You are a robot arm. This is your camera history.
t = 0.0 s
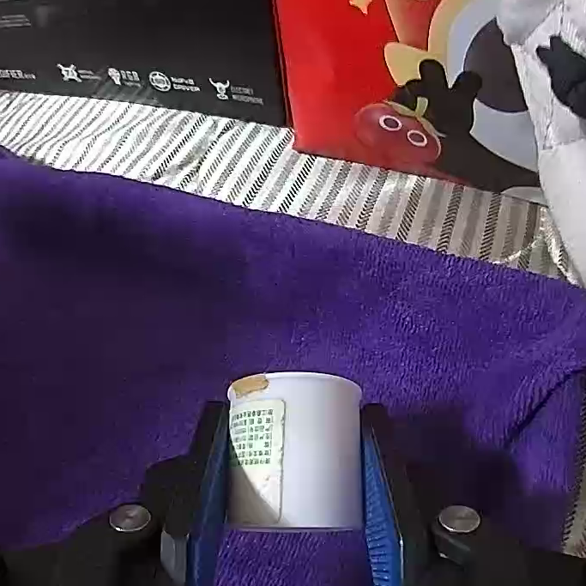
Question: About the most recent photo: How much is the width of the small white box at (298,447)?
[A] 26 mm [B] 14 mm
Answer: [A] 26 mm

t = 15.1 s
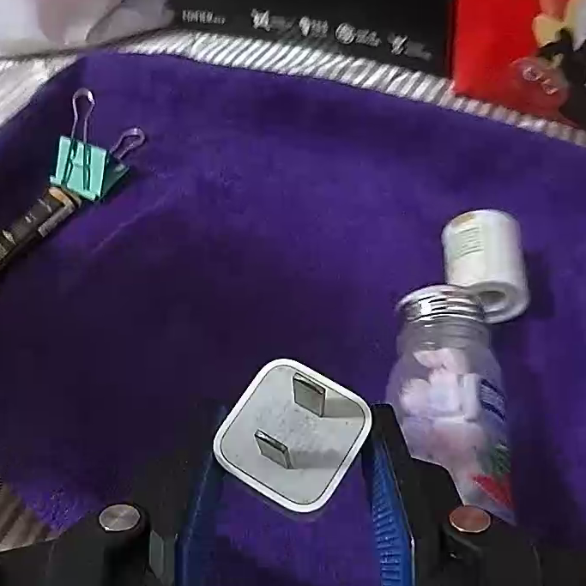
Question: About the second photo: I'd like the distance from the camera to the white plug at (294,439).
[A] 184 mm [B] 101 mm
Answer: [B] 101 mm

